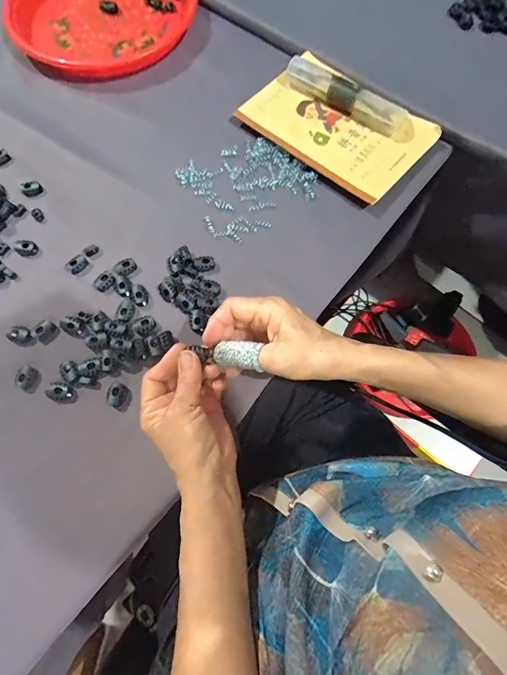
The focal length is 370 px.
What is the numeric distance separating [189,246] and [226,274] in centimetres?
5.4

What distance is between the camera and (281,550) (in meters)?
0.294

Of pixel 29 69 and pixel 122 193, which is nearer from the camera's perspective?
pixel 122 193

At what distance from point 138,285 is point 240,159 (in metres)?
0.202

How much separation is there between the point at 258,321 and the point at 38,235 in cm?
28.6

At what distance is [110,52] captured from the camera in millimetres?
511

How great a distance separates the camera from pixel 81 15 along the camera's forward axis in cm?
53.1

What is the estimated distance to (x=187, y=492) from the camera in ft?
0.907

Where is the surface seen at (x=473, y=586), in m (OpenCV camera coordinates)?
(0.113, 0.128, 0.191)

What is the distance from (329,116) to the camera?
0.460m

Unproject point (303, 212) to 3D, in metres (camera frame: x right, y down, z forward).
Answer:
(0.057, -0.142, 0.423)

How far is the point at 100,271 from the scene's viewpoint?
15.82 inches

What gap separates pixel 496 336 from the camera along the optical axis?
76.8 cm

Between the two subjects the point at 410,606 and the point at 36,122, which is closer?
the point at 410,606

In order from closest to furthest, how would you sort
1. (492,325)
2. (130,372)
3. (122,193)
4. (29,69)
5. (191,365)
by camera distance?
(191,365) < (130,372) < (122,193) < (29,69) < (492,325)

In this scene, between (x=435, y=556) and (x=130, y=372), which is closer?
(x=435, y=556)

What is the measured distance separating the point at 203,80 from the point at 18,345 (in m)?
0.419

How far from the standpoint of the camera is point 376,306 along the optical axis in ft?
2.477

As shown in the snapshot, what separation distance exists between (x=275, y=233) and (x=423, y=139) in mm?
221

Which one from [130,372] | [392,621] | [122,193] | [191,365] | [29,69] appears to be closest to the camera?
[392,621]

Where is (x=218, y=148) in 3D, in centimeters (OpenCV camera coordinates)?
(-4.3, -23.1, 45.4)

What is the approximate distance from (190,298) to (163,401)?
0.118m

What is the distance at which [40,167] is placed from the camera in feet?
1.458
